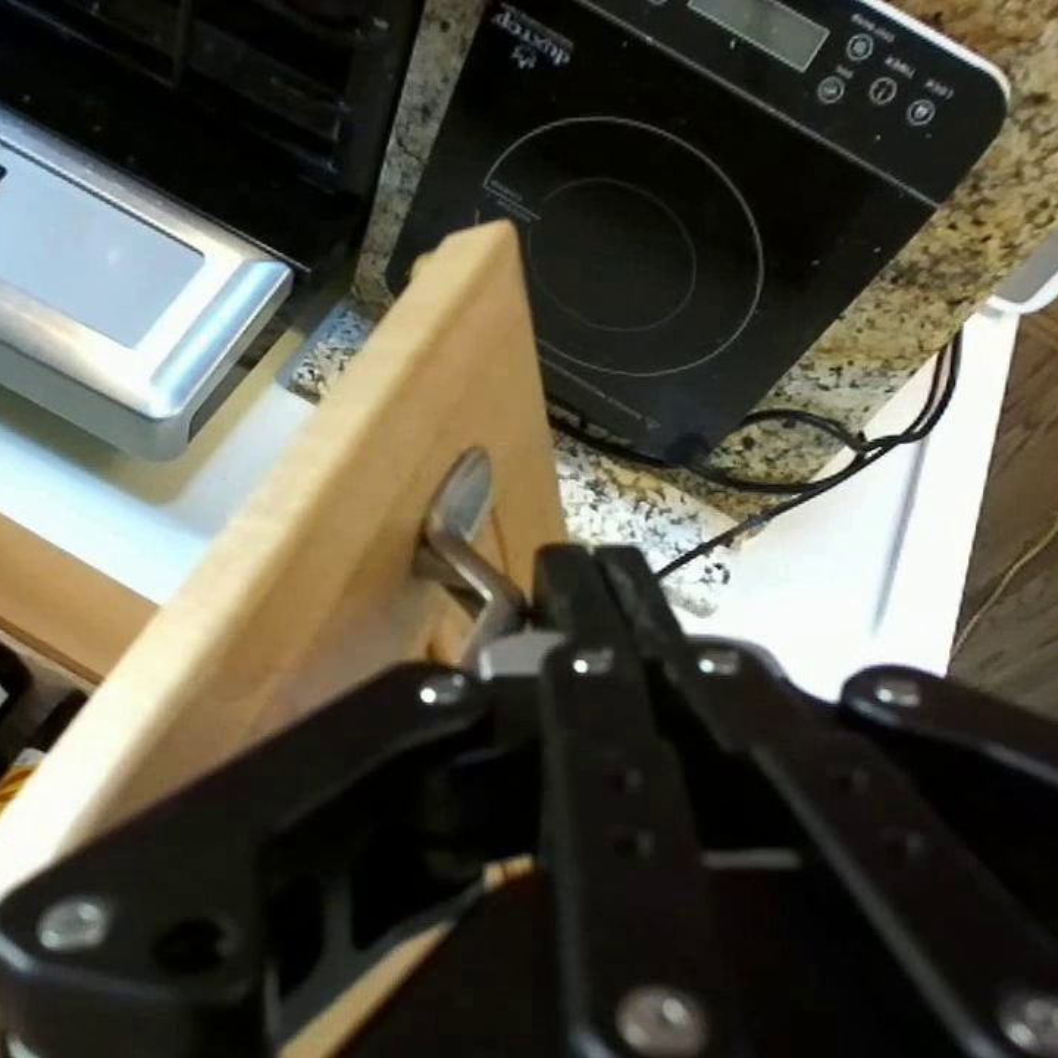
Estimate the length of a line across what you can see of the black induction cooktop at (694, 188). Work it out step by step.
Physical span ≈ 28.8 cm
Opposite edges: (467, 58), (864, 286)
Span in pixels = √((864 - 467)² + (286 - 58)²) = 458 px
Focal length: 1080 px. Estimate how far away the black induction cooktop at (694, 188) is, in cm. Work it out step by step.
Distance = focal length · physical span / span in pixels = 1080 · 28.8 / 458 = 67.9 cm
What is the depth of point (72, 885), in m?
0.090
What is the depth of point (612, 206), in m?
0.710
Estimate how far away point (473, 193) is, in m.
0.752
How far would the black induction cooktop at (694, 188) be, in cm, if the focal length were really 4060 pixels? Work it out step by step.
Distance = focal length · physical span / span in pixels = 4060 · 28.8 / 458 = 255.3 cm
